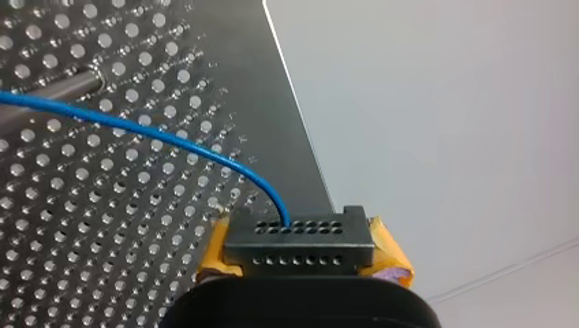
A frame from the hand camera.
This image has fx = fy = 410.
Depth of pixel 441,220 minus depth of pixel 172,185? -> 31.2 inches
Say whether pixel 97,250 is located less than 20 inches from the camera that shot this. (Y/N) -> Y
Give me the depth of the perforated table near 103,226. -> 13.1 inches
In this photo, does pixel 150,86 lie less than 5.6 inches from the point the shot was taken from? (Y/N) -> N
What is the depth value of pixel 482,293? -> 48.2 inches
Give me the range from the camera to pixel 223,209. -> 13.4 inches
What's the camera's distance to pixel 316,265? -> 4.5 inches
